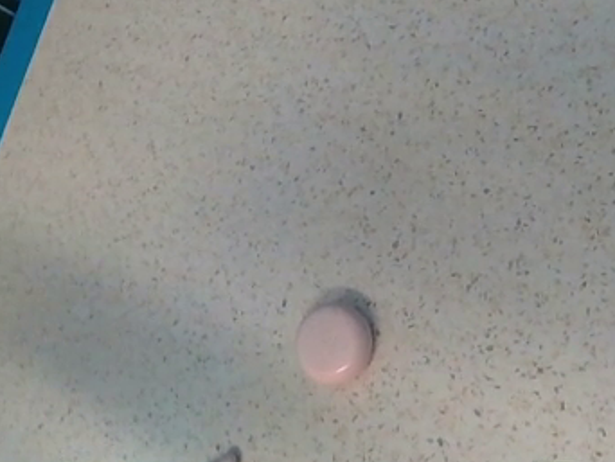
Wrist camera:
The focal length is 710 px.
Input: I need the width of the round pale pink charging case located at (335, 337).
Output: 4.6cm
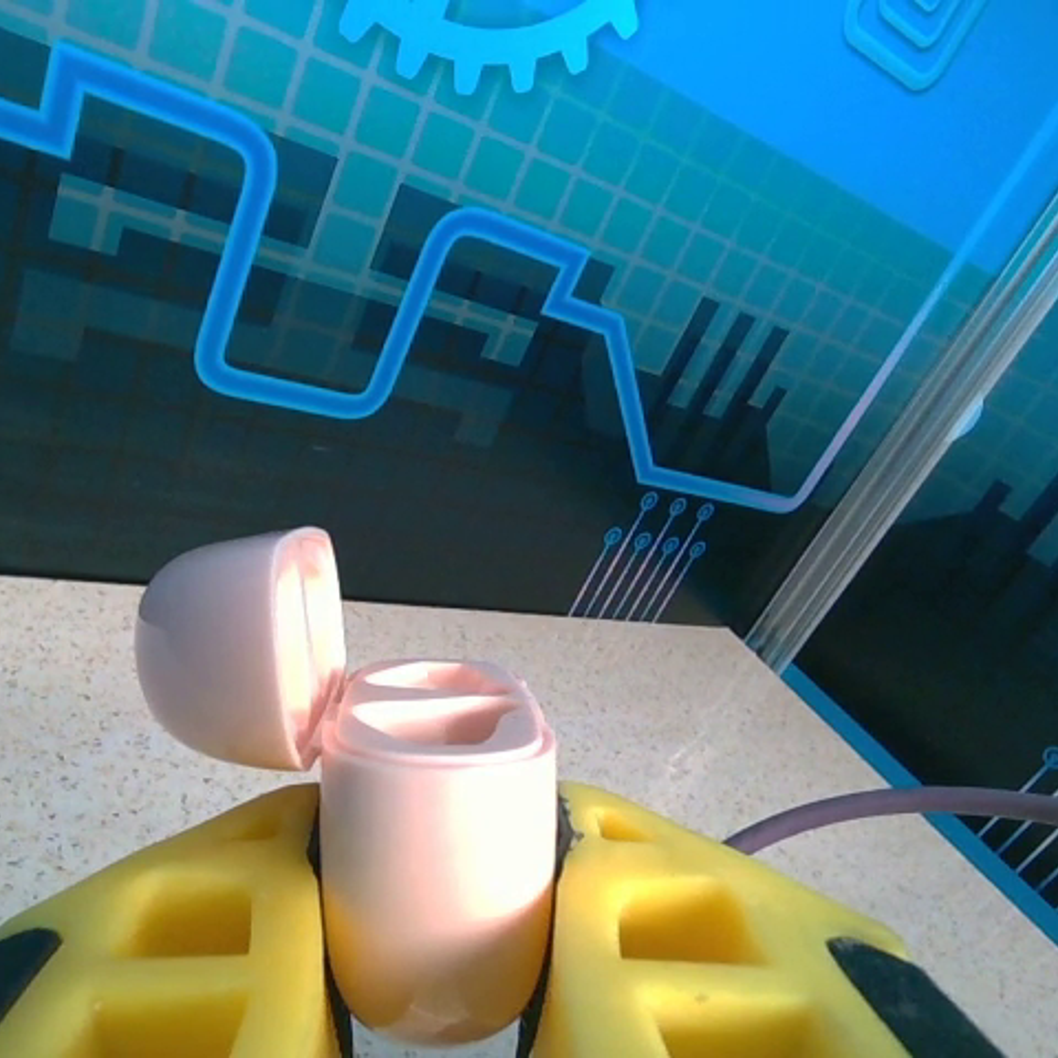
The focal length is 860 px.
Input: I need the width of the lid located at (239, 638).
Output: 2.2cm
